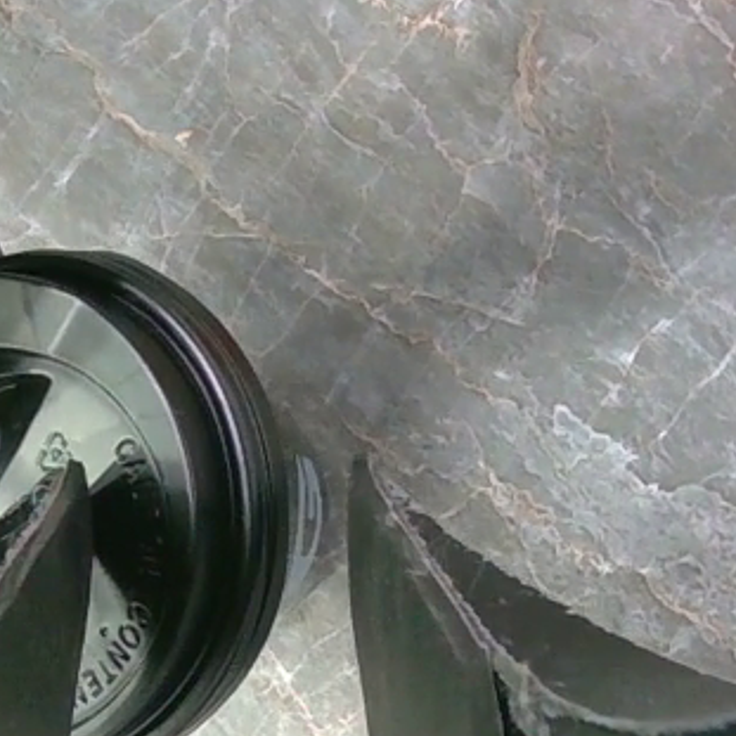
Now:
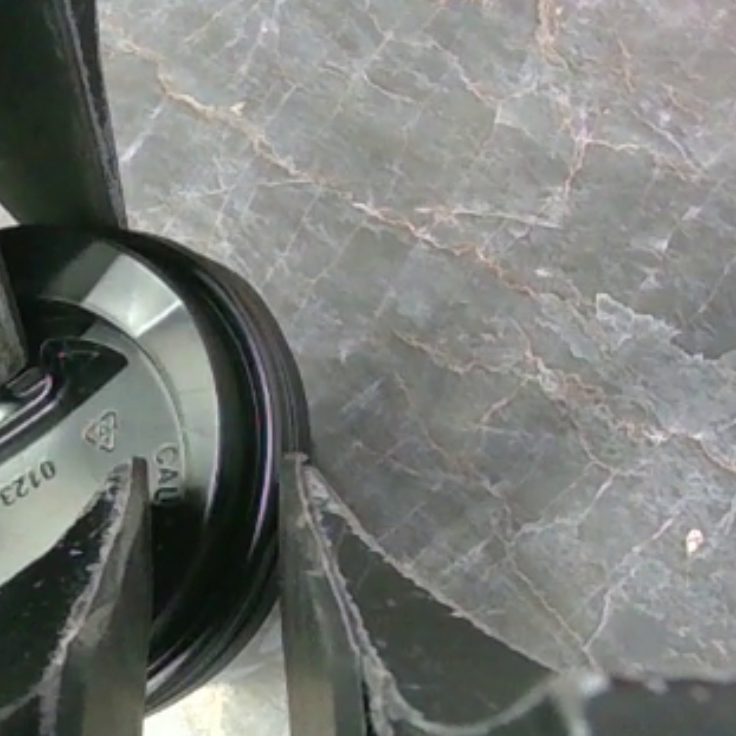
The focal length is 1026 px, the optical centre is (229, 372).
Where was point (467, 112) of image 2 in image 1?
[433, 176]
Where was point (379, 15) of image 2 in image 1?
[342, 42]
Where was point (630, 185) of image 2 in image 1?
[601, 286]
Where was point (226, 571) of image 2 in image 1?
moved
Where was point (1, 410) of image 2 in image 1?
moved
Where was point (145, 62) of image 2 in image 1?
[80, 67]
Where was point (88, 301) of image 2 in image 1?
moved
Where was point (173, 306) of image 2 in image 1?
moved
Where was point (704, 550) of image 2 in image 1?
hidden
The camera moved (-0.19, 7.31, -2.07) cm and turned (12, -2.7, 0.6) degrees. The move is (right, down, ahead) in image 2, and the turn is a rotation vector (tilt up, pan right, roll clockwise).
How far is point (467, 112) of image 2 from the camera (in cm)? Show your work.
In image 1: (433, 176)
Lens distortion: small
Without the rotation = (433, 176) rotated by (-12, 2.7, -0.6) degrees = (479, 390)
Parallax in y = 390 − 112 = 278 px
Pixels from centre = 390 − 372 = 18 px
Depth = (focal length × move down − pixels from centre × move ahead) ÷ parallax = (1026 × 7.31 − 18 × (-2.07)) ÷ 278 = (7500.06 − (-37.26)) ÷ 278 = 7537.32 ÷ 278 = 27.1 cm
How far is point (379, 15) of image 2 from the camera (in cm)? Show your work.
In image 1: (342, 42)
Lens distortion: small
Without the rotation = (342, 42) rotated by (-12, 2.7, -0.6) degrees = (383, 265)
Parallax in y = 265 − 15 = 250 px
Pixels from centre = 265 − 372 = -107 px
Depth = (focal length × move down − pixels from centre × move ahead) ÷ parallax = (1026 × 7.31 − (-107) × (-2.07)) ÷ 250 = (7500.06 − 221.49) ÷ 250 = 7278.57 ÷ 250 = 29.1 cm
